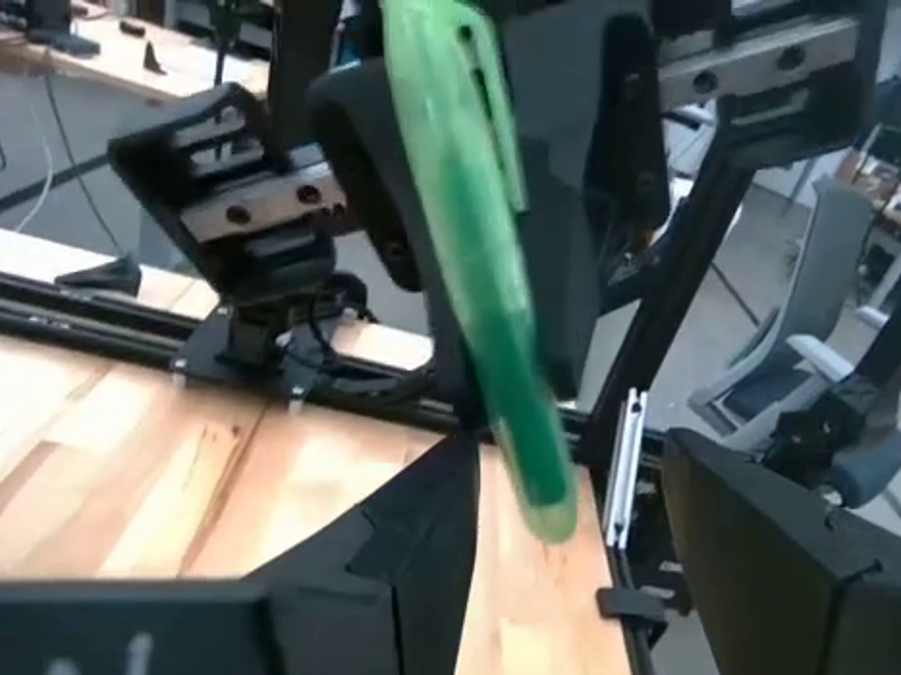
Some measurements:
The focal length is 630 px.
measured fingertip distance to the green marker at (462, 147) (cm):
5.6
